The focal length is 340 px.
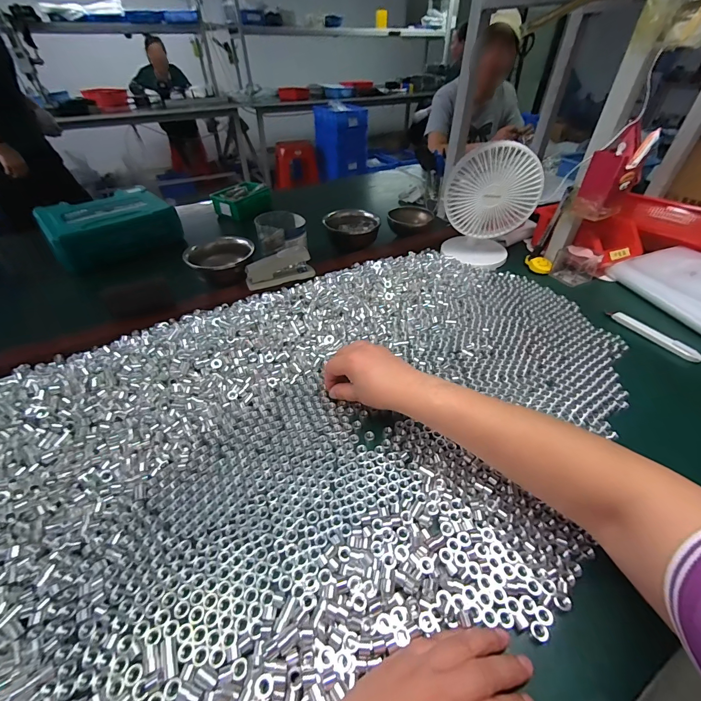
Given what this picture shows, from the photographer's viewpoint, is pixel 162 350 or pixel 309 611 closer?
pixel 309 611

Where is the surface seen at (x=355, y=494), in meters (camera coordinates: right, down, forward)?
(0.005, 0.147, 0.348)

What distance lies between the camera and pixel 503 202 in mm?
621

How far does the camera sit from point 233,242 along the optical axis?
0.656 metres

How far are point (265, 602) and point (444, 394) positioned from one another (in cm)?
23.8

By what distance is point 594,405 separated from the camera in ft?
1.381

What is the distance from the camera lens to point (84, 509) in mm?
341

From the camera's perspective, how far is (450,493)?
1.127ft

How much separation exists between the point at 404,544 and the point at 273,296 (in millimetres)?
393

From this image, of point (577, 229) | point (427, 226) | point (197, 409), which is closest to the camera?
point (197, 409)

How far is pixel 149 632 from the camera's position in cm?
27.1

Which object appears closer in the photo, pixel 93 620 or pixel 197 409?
pixel 93 620

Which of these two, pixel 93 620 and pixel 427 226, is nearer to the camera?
pixel 93 620

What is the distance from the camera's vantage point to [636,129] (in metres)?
0.546

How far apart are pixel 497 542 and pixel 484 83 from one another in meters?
1.593

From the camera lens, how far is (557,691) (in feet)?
0.791

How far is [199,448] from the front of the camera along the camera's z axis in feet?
1.295

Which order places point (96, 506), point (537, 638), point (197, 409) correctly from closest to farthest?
point (537, 638), point (96, 506), point (197, 409)

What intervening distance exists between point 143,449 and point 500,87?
1724 millimetres

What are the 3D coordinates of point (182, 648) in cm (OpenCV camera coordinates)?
(-13.0, 23.0, 26.3)

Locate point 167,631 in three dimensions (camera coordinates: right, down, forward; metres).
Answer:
(-0.145, 0.224, 0.271)

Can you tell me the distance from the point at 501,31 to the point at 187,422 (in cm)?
158.4

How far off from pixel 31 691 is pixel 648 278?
922 mm
